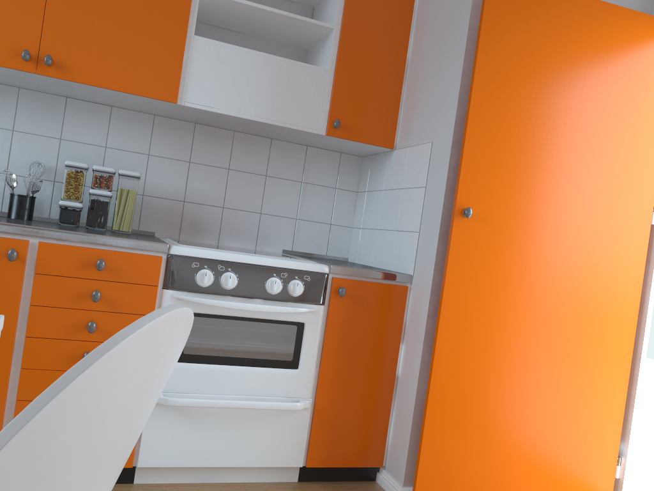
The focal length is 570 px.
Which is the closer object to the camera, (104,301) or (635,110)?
(104,301)

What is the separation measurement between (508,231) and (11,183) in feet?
6.32

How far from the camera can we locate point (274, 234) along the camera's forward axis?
9.21 feet

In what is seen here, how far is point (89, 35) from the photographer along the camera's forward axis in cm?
215

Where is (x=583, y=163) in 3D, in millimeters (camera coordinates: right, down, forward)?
(1064, -295, 2202)

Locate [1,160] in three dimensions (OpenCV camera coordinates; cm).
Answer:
(-130, -33, 239)

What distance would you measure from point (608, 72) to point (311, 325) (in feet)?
4.99

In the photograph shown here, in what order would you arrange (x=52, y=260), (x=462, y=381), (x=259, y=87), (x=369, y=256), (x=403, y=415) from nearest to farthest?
(x=52, y=260) → (x=462, y=381) → (x=403, y=415) → (x=259, y=87) → (x=369, y=256)

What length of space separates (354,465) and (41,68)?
6.38 feet

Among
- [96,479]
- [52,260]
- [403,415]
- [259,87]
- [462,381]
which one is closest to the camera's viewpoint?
[96,479]

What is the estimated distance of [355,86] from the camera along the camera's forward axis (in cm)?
253

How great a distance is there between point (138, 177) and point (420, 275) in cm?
124

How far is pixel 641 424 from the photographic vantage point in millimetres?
8499

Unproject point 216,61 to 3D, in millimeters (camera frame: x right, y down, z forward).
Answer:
(-387, -733, 2330)

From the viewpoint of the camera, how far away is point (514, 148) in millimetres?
2123

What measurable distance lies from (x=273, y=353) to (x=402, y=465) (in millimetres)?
672

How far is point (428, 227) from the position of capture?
2.26m

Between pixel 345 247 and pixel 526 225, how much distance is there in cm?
102

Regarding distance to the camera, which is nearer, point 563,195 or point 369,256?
point 563,195

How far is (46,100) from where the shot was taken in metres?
2.44

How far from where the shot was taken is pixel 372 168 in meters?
2.82

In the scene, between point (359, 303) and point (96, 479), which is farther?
point (359, 303)

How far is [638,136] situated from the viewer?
2.26 m
